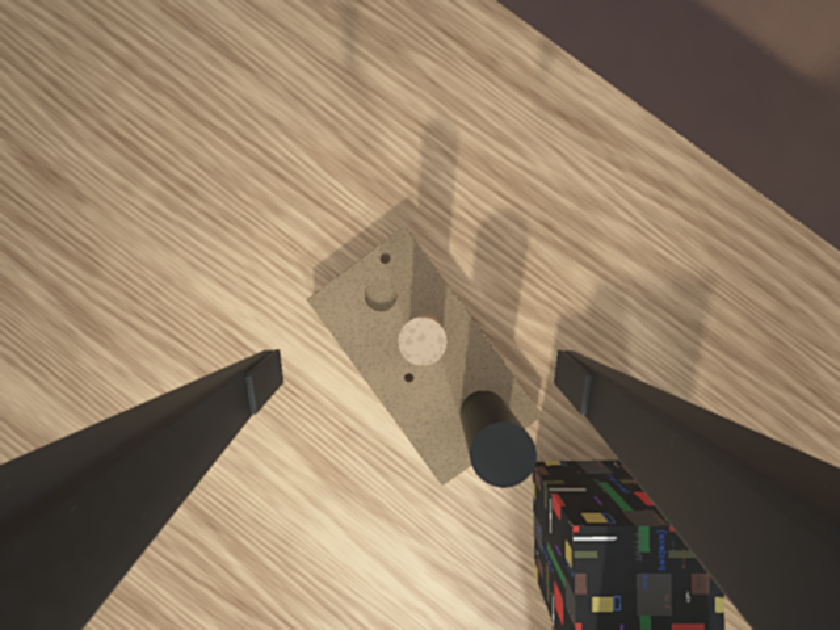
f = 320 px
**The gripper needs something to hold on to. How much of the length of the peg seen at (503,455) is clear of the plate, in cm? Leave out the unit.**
6.0

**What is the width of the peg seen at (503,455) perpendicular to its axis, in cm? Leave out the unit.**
3.2

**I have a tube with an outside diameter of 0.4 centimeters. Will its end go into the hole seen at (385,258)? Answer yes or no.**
yes

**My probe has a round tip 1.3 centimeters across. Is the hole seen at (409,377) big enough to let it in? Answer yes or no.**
no

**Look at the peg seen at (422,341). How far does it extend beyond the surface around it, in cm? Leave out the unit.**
6.4

